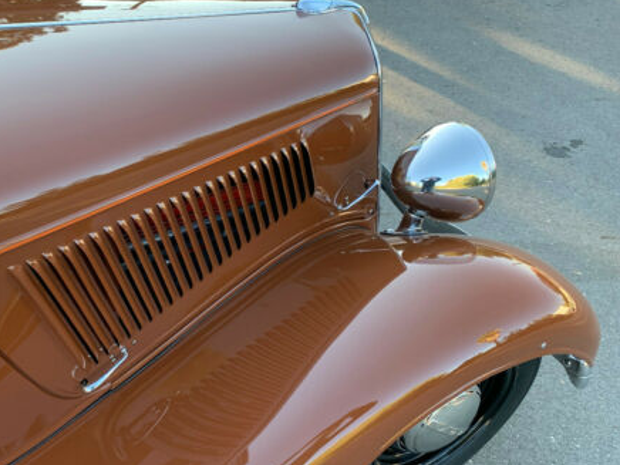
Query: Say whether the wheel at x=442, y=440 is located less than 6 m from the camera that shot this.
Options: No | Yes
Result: Yes
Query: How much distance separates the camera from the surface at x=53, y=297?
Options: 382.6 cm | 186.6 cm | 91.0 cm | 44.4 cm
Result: 186.6 cm
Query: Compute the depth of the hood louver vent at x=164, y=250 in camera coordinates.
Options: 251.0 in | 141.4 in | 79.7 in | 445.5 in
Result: 79.7 in
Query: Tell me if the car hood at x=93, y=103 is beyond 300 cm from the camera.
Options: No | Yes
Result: No
